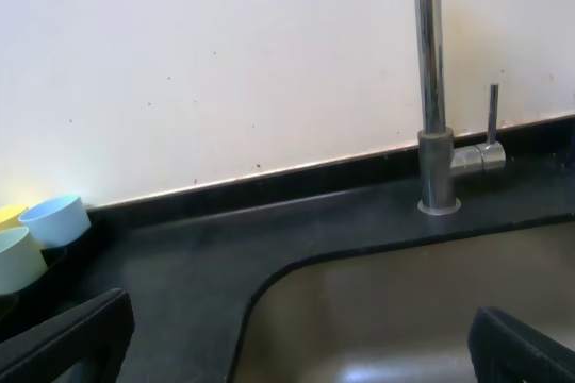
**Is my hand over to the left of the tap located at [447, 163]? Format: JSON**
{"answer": true}

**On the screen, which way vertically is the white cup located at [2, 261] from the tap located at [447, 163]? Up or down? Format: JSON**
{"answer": "down"}

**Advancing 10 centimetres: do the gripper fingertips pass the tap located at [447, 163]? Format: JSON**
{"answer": false}

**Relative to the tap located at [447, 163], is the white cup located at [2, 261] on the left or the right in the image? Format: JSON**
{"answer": "left"}

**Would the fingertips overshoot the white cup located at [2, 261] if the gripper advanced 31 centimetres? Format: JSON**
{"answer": true}

